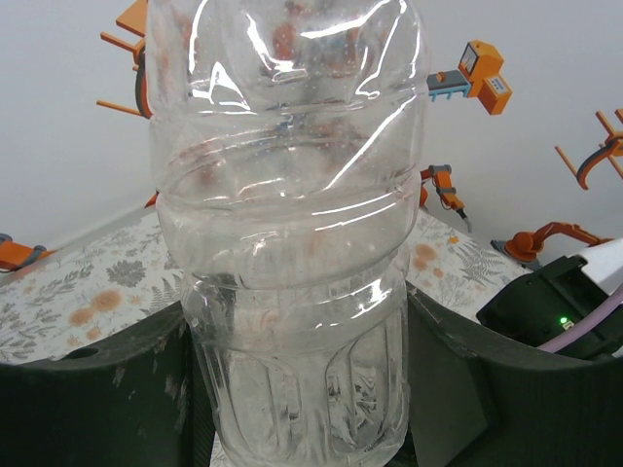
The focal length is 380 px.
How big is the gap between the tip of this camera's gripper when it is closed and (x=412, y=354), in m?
0.05

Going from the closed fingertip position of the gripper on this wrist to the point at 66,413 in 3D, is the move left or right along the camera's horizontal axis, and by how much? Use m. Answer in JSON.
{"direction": "left", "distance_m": 0.036}

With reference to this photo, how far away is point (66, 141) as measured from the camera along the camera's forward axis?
58.2cm

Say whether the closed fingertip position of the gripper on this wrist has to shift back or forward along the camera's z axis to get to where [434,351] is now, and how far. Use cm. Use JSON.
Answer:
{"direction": "back", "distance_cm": 5.8}

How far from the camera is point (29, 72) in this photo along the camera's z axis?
49.9cm

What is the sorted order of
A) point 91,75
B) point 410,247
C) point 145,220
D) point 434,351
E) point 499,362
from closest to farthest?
point 499,362, point 434,351, point 91,75, point 145,220, point 410,247

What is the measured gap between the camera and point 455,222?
36.53 inches

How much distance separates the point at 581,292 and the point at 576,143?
1.818 feet

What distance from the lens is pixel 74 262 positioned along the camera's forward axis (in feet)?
2.07

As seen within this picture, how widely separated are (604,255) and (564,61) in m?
0.53

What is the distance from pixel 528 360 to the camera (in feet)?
0.22

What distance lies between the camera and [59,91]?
539 mm

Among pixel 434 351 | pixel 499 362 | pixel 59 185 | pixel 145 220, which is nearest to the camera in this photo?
pixel 499 362

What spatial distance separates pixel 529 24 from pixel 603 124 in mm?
215

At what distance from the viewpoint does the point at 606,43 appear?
0.60 metres

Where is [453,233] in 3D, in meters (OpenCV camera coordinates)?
(0.321, -0.001, 0.841)

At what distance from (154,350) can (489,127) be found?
0.84 m

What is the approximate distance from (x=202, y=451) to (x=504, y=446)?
0.08 meters

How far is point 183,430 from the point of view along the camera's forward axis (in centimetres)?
9.4

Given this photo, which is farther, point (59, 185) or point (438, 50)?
point (438, 50)

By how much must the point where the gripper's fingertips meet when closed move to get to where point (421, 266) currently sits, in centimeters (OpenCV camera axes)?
(22.4, 4.4, 60.4)

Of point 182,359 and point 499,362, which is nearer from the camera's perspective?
point 499,362

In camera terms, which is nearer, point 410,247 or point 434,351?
point 434,351

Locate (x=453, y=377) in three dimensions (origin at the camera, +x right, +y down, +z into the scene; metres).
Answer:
(0.030, 0.030, 0.079)

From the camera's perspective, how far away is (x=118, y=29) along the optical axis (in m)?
0.56

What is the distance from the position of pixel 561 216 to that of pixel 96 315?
0.87 meters

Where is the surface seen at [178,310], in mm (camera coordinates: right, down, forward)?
(-35, 21, 104)
